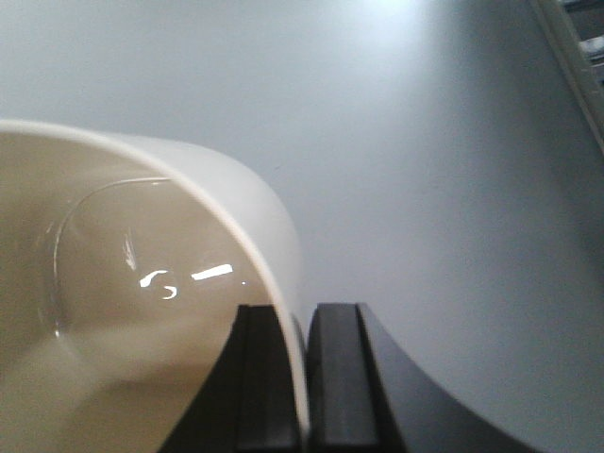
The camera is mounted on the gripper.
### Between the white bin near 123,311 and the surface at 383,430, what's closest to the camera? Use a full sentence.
Out of the white bin near 123,311 and the surface at 383,430, closest to the camera is the surface at 383,430.

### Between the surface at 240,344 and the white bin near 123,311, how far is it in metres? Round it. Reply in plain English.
Straight-line distance, the white bin near 123,311 to the surface at 240,344: 0.10 m.

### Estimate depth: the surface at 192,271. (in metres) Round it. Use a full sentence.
The camera sees the surface at 192,271 at a depth of 0.18 m.

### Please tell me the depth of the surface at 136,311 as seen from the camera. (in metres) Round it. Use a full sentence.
Relative to the camera, the surface at 136,311 sits at a depth of 0.18 m.

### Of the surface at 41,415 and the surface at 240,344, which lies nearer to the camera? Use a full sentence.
Looking at the surface at 41,415 and the surface at 240,344, what sits nearer the lens is the surface at 240,344.

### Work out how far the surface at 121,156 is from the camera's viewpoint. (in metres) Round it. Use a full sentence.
The depth of the surface at 121,156 is 0.15 m.

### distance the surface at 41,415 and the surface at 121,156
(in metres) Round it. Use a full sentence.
The distance separating the surface at 41,415 and the surface at 121,156 is roughly 0.09 m.

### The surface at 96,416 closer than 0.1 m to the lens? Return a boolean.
False

